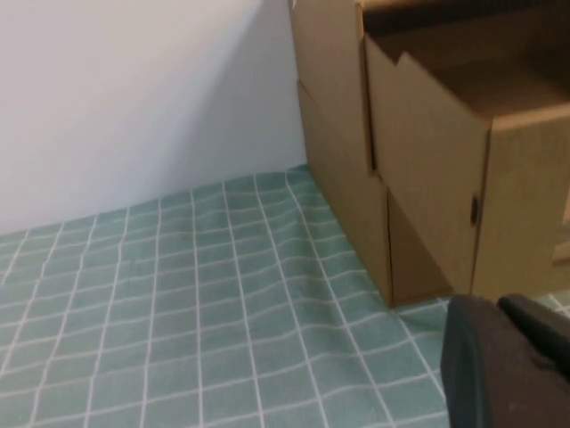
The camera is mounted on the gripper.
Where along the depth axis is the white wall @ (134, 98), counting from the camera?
Roughly 0.685 m.
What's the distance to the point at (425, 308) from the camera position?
Maybe 0.499 m.
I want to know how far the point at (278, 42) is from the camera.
That's 0.685 m.
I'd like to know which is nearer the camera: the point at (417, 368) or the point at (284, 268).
Going with the point at (417, 368).
